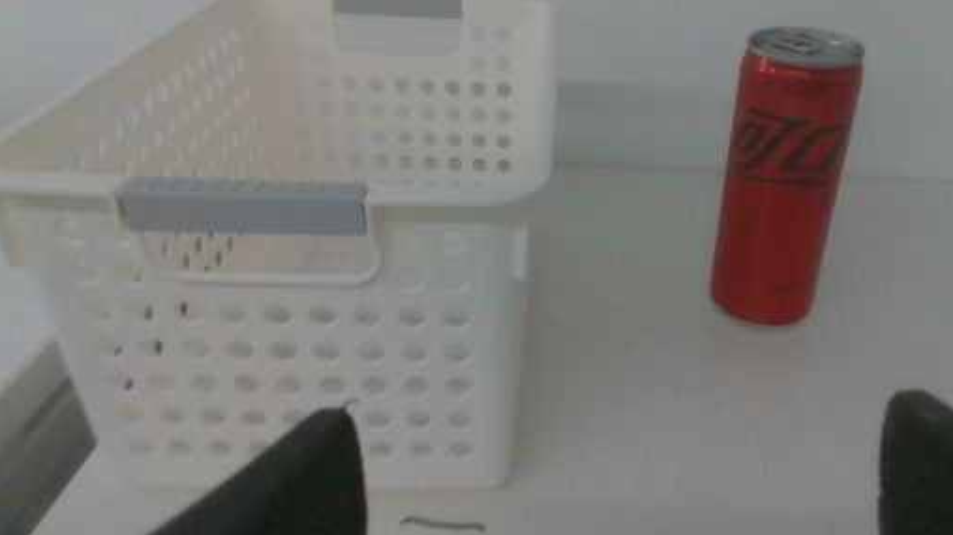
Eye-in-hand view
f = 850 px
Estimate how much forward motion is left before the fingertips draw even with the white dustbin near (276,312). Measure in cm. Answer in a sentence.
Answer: Only counting the approach direction, the white dustbin near (276,312) is forward of the fingertip plane by 16.5 centimetres.
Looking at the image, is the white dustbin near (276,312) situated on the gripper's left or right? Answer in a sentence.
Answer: For alignment with the white dustbin near (276,312), the direction of travel is left.
